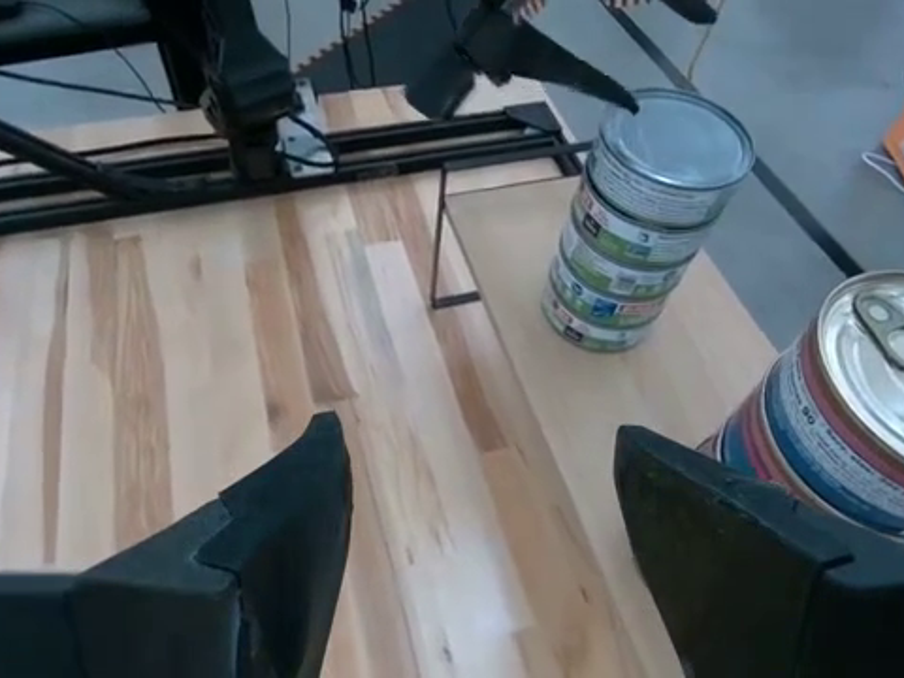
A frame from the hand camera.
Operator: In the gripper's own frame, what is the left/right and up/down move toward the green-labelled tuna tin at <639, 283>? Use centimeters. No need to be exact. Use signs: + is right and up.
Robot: [12, -4]
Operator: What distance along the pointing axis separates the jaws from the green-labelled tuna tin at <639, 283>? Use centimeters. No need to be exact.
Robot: 27
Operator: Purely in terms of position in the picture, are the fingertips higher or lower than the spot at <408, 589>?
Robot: higher
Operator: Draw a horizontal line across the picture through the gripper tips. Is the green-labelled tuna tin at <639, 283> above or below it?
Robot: above
